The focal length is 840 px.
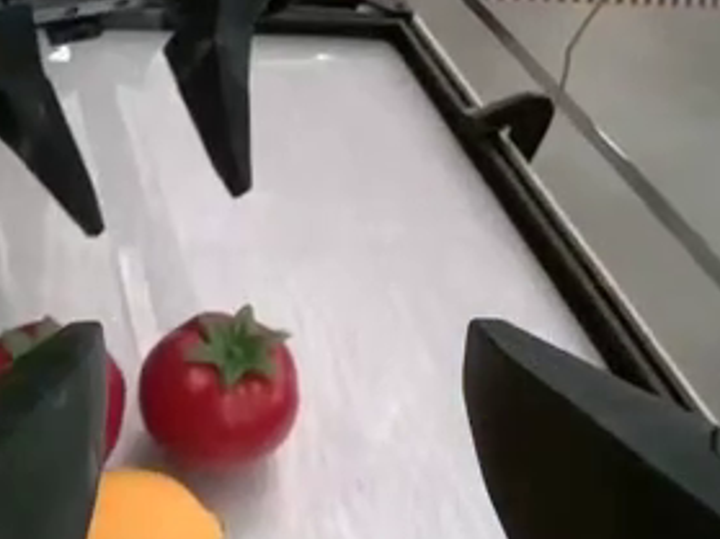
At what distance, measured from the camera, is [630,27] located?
315.6 centimetres

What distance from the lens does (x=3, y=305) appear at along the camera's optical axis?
1.349 feet

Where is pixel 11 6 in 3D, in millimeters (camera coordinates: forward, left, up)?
(245, 110, 83)

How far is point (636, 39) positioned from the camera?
3.071 meters

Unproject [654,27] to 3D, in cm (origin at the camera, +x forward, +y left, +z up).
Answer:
(320.5, -104.2, 88.3)

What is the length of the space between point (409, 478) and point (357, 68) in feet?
1.248

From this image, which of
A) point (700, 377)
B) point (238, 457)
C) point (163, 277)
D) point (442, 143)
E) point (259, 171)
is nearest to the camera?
point (238, 457)

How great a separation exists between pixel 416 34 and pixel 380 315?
1.097ft

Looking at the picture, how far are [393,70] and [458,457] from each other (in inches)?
14.56

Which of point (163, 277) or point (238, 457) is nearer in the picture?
point (238, 457)

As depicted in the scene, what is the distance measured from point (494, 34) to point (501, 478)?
9.370ft

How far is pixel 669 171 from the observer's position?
247.4 cm

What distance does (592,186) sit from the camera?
2308mm

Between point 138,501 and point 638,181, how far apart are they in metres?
2.253

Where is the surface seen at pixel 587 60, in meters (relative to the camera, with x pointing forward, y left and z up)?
(2.855, -0.720, 0.684)

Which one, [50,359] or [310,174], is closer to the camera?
[50,359]

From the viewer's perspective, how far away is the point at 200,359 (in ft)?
1.160

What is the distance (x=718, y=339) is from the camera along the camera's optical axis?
199.8 centimetres

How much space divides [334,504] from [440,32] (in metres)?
2.492

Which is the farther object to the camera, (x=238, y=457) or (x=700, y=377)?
(x=700, y=377)

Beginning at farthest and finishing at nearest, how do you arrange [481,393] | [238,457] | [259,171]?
[259,171] > [238,457] > [481,393]

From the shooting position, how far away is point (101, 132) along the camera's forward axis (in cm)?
53.6

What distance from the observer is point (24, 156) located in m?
0.263
